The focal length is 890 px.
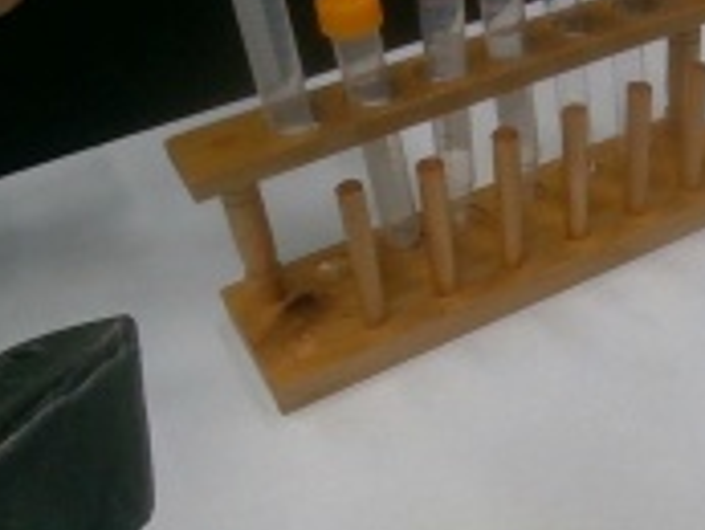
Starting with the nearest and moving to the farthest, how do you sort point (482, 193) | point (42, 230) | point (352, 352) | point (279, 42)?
point (279, 42) → point (352, 352) → point (482, 193) → point (42, 230)

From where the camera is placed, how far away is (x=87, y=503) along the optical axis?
0.260 feet

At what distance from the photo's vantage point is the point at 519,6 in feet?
1.076

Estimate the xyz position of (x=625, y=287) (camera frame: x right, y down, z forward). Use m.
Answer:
(0.111, 0.009, 0.348)

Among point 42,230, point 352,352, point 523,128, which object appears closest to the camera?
point 352,352

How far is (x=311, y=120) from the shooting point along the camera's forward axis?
32.3 cm

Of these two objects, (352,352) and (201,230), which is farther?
(201,230)

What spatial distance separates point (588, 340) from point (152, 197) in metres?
0.246

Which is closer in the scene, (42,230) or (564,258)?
(564,258)

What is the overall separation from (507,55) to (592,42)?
0.035 m

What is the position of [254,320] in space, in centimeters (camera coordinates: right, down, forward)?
(-3.6, 2.2, 35.3)

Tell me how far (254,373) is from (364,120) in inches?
4.18

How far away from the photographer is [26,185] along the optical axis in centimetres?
50.7

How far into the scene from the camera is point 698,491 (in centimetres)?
26.4

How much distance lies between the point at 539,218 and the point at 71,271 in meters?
0.216

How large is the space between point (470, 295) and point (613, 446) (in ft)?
0.276

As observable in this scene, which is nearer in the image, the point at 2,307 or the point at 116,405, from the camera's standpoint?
the point at 116,405

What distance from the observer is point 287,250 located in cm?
41.3

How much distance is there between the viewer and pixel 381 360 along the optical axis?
0.332 m

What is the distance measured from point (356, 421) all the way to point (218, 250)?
136 millimetres

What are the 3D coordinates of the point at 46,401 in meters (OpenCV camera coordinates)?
(-0.024, 0.011, 0.076)

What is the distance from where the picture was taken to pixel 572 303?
345 millimetres

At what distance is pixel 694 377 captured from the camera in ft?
0.991
